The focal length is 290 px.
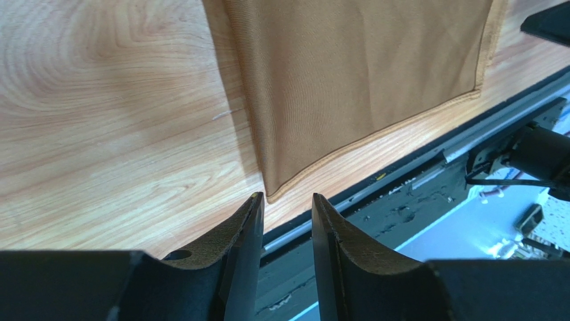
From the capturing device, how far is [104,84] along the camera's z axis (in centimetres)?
13.4

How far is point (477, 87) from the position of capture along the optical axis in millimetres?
295

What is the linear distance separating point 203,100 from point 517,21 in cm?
30.5

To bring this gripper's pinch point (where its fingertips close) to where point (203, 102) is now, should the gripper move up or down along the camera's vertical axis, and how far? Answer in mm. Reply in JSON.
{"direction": "up", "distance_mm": 53}

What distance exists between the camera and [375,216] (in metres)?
0.32

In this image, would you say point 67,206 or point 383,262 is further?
point 67,206

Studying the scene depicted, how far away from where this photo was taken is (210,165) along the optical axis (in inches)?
7.28

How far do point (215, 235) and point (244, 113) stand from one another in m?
0.10

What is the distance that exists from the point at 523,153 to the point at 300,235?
32.8 cm

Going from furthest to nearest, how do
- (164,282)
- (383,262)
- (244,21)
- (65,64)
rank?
(244,21) > (65,64) > (383,262) > (164,282)

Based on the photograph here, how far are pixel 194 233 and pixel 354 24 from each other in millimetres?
179

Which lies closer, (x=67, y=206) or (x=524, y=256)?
(x=67, y=206)

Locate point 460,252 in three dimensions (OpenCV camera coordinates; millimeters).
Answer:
(341, 176, 570)

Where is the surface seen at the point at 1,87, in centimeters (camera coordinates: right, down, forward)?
(-11.7, -3.1, 11.7)

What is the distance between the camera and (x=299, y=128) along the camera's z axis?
0.675 ft

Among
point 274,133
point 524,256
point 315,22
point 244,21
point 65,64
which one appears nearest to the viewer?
point 65,64

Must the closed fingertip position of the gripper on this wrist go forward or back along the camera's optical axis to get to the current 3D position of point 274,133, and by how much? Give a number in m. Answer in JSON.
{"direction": "forward", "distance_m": 0.049}

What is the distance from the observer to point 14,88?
11.9 centimetres

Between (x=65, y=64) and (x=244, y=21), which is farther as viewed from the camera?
(x=244, y=21)

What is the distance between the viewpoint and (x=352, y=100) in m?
0.22

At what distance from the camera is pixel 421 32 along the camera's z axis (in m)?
0.22

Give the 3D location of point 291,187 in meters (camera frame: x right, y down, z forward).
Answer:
(0.002, 0.019, 0.231)

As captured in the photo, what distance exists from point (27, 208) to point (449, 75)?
0.32 m

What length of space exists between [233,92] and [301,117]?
5.4 cm

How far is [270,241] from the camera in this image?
0.26 meters

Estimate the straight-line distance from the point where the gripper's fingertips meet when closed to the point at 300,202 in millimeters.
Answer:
102

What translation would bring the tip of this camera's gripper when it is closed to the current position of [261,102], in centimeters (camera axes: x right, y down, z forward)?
(-1.6, -5.7, 3.1)
